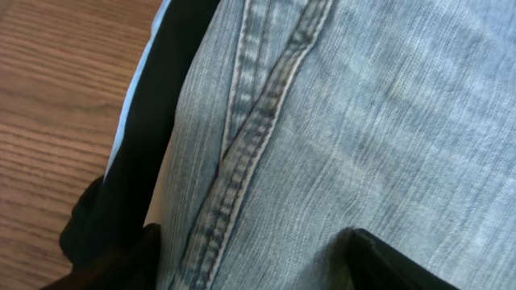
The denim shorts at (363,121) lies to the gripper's right.
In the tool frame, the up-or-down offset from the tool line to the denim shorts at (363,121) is four centimetres up.
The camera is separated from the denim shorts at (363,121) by nine centimetres.
